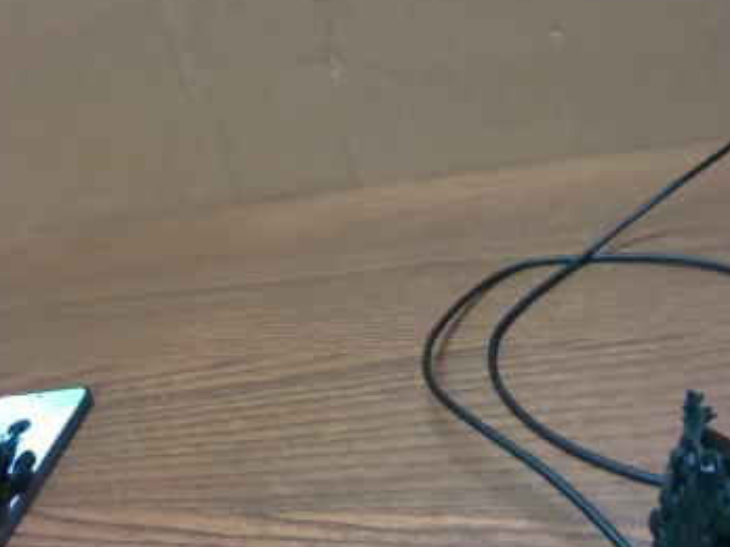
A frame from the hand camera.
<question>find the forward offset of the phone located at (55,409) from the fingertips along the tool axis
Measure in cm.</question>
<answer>Roughly 26.6 cm.</answer>
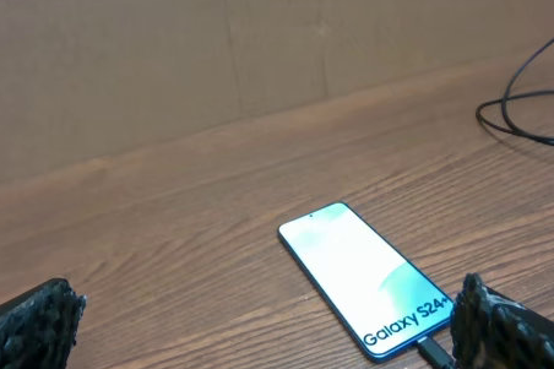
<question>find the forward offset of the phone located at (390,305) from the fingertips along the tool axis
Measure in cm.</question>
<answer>Roughly 13.9 cm.</answer>
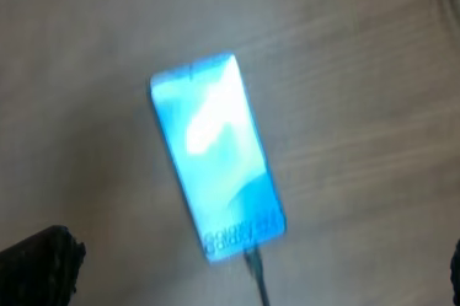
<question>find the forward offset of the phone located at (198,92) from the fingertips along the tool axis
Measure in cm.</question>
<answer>Roughly 23.2 cm.</answer>
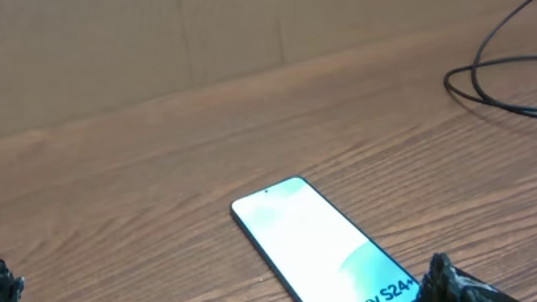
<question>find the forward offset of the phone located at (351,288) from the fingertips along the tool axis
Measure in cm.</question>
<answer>Roughly 13.9 cm.</answer>
